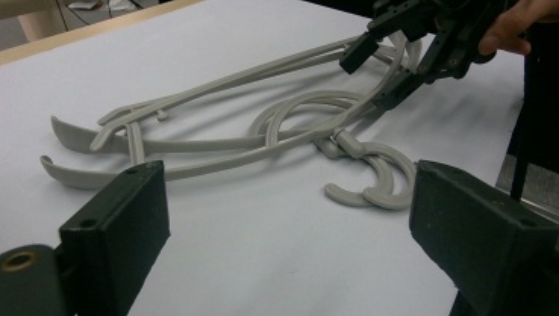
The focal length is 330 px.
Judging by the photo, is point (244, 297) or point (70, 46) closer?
point (244, 297)

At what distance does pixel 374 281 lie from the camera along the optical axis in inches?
8.19

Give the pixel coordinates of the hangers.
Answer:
(229, 145)

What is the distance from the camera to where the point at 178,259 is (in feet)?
0.678

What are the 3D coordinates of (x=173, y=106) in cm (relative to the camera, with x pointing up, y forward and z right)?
(5.1, 32.0, -10.5)

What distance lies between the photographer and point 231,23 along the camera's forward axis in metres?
0.505

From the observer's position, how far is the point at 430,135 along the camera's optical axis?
329 mm

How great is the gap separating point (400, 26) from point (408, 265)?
0.214 meters

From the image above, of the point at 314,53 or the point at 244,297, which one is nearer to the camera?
the point at 244,297

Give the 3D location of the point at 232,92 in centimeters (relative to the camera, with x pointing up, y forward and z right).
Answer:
(7.1, 35.9, -5.2)

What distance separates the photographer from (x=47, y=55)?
394mm

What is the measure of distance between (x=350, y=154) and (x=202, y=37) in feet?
0.987

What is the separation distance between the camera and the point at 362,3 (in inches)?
40.25

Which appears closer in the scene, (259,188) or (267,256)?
(267,256)

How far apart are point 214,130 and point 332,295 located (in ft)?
0.588

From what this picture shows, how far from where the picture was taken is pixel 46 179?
9.68 inches

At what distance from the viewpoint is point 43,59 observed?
1.262 ft

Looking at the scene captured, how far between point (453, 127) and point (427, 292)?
19.7 centimetres
